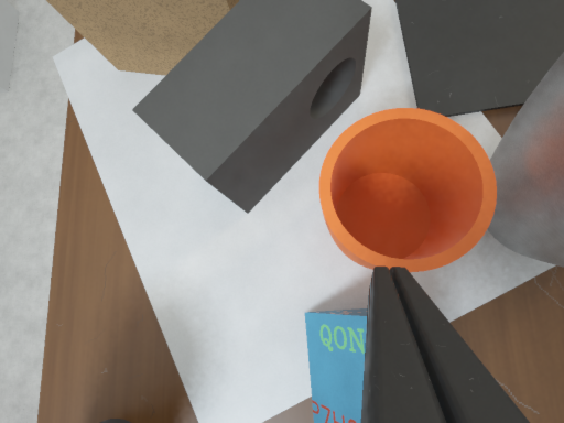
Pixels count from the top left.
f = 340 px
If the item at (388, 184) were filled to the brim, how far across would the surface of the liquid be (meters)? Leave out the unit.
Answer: 0.055
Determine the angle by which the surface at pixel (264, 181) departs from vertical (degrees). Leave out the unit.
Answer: 0
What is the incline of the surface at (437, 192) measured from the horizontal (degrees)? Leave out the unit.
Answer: 87
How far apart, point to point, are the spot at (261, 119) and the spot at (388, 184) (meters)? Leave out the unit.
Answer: 0.088
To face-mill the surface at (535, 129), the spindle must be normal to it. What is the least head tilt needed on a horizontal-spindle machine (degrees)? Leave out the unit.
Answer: 5
